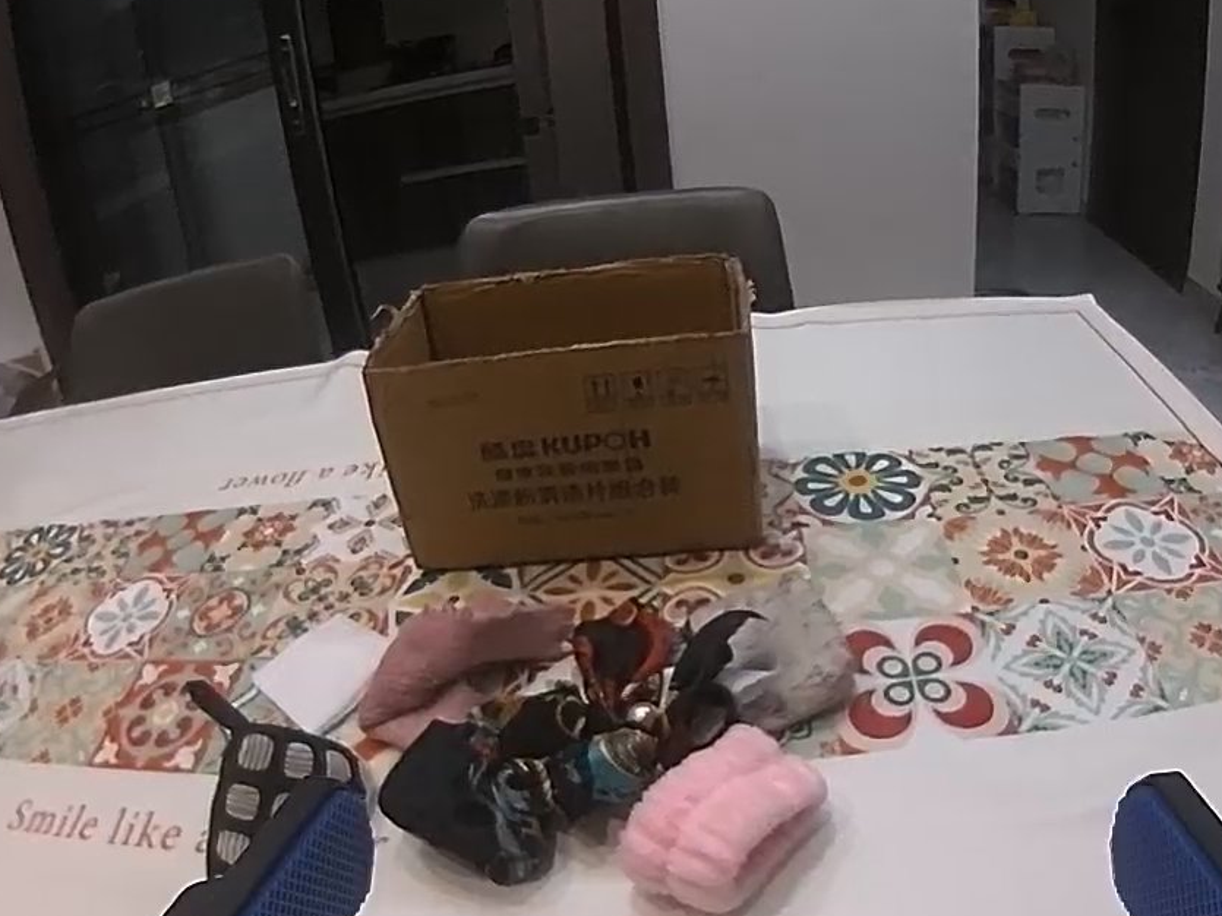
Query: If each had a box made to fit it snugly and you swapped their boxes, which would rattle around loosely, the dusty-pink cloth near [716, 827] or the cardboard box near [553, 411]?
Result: The dusty-pink cloth
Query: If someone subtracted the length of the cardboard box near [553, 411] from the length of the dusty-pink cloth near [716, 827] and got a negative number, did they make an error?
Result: No
